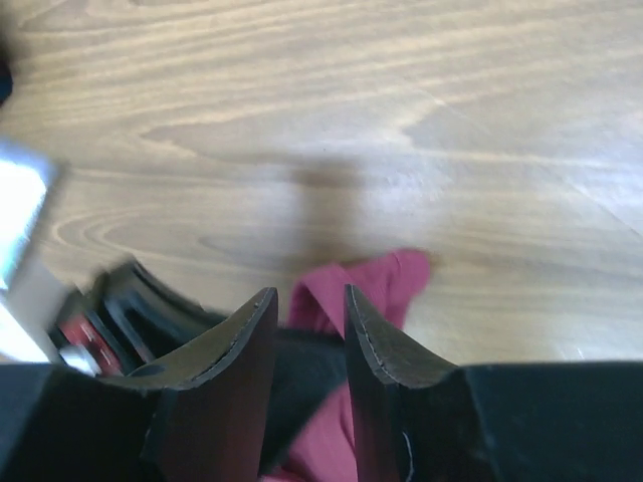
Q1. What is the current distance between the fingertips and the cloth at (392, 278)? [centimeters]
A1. 7.9 centimeters

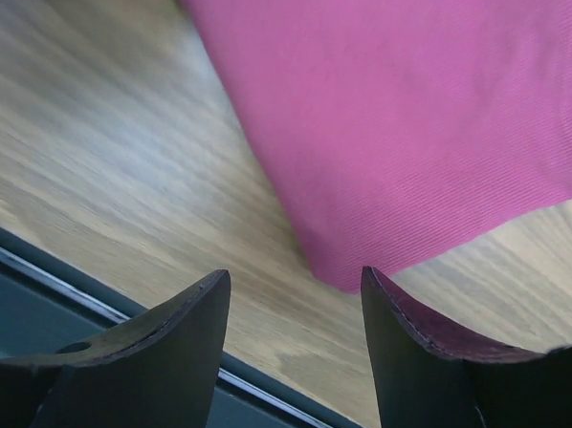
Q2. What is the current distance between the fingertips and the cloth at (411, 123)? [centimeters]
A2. 9.5 centimeters

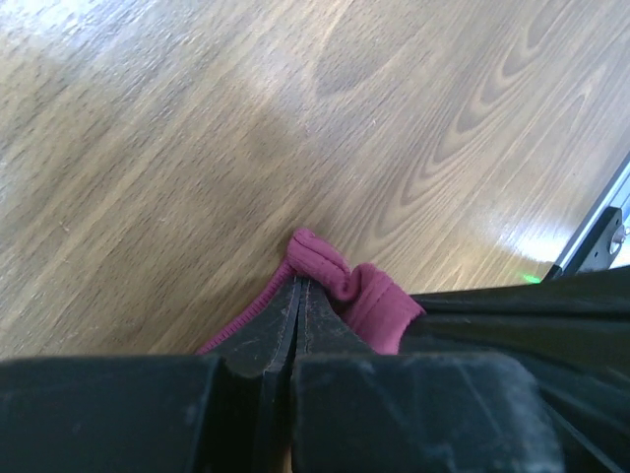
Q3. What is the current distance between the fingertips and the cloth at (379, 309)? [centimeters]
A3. 4.1 centimeters

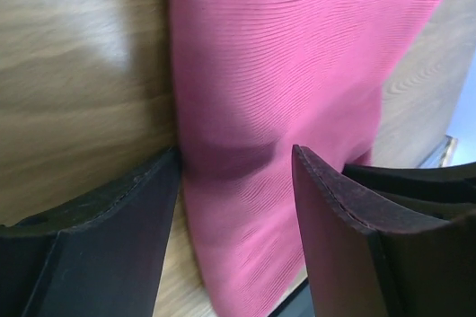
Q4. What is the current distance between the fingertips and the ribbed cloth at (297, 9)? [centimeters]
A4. 6.3 centimeters

